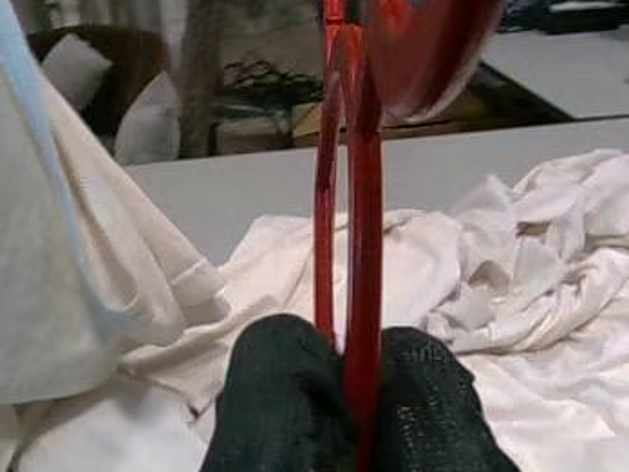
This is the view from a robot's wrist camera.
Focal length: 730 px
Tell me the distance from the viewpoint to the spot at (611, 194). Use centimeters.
60.7 cm

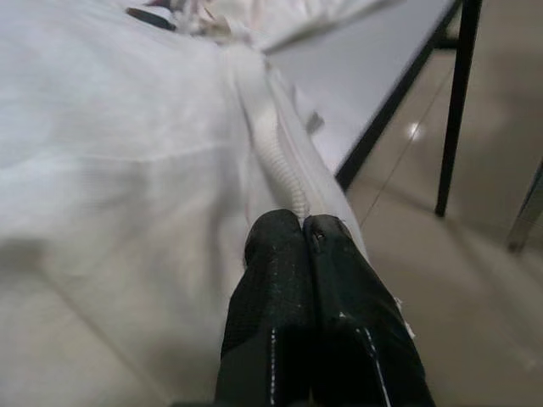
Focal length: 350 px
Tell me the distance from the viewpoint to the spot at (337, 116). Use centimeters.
16.0 cm

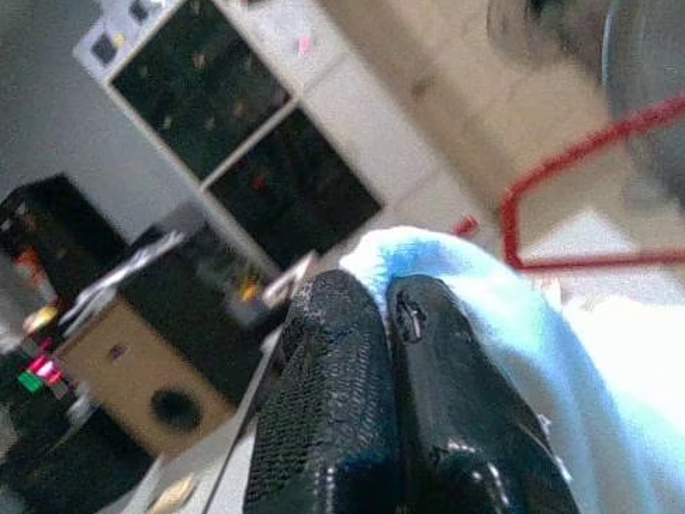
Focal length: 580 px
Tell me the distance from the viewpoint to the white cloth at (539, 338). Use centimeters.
9.8 cm

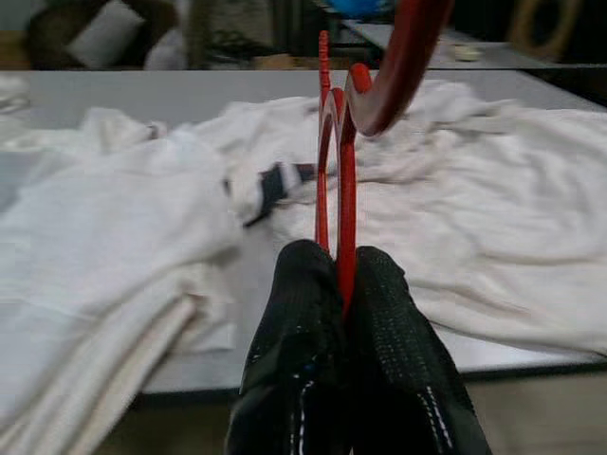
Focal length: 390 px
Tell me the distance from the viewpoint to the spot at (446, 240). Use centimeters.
30.0 cm

